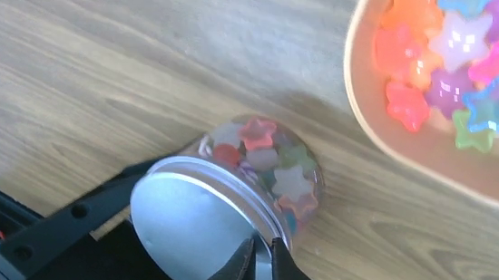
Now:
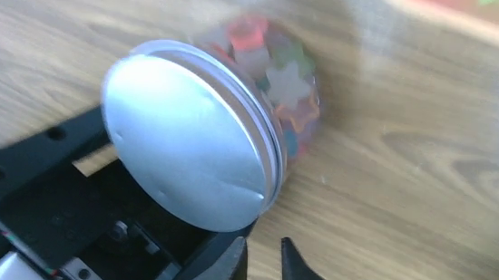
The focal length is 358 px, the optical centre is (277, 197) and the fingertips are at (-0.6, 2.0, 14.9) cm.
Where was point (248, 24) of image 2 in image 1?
[259, 127]
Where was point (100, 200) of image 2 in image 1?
[112, 267]
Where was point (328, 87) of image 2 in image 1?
[327, 179]
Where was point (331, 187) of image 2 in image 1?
[324, 258]
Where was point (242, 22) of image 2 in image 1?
[254, 125]
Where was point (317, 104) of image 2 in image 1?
[317, 197]
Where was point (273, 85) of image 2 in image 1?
[279, 182]
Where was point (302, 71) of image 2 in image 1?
[305, 170]
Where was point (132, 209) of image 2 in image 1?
[139, 270]
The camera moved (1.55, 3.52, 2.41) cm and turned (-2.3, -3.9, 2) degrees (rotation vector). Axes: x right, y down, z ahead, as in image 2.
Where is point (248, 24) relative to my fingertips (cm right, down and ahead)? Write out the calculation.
Match in image 1: (259, 127)
Lens distortion: small
Corrected for the turn = (259, 127) rotated by (2.3, 3.9, -2) degrees = (281, 112)
Shift in y = 112 − 24 = 88 px
Pixels from centre = 112 − 197 = -85 px
Depth = (focal length × move down − pixels from centre × move ahead) ÷ shift = (358 × 3.52 − (-85) × 2.41) ÷ 88 = (1260.16 − (-204.85)) ÷ 88 = 1465.01 ÷ 88 = 16.6 cm
Right of the camera = (x − centre x) × depth ÷ focal length = (248 − 277) × 16.6 ÷ 358 = -1.3 cm
Down from the camera = (y − centre y) × depth ÷ focal length = (24 − 197) × 16.6 ÷ 358 = -8.0 cm
From the fingertips = (right, down, depth) − fingertips = (-1.3, -8.0, 16.6) − (-0.6, 2.0, 14.9) = (-0.7, -10.0, 1.7) cm
Between the fingers? no
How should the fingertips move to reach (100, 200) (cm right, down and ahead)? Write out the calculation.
Match in image 1: (112, 267)
Lens distortion: small
Corrected for the turn = (112, 267) rotated by (2.3, 3.9, -2) degrees = (144, 256)
Shift in y = 256 − 200 = 56 px
Pixels from centre = 256 − 197 = 59 px
Depth = (focal length × move down − pixels from centre × move ahead) ÷ shift = (358 × 3.52 − 59 × 2.41) ÷ 56 = (1260.16 − 142.19) ÷ 56 = 1117.97 ÷ 56 = 20.0 cm
Right of the camera = (x − centre x) × depth ÷ focal length = (100 − 277) × 20.0 ÷ 358 = -9.9 cm
Down from the camera = (y − centre y) × depth ÷ focal length = (200 − 197) × 20.0 ÷ 358 = 0.2 cm
From the fingertips = (right, down, depth) − fingertips = (-9.9, 0.2, 20.0) − (-0.6, 2.0, 14.9) = (-9.3, -1.8, 5.1) cm
Between the fingers? no
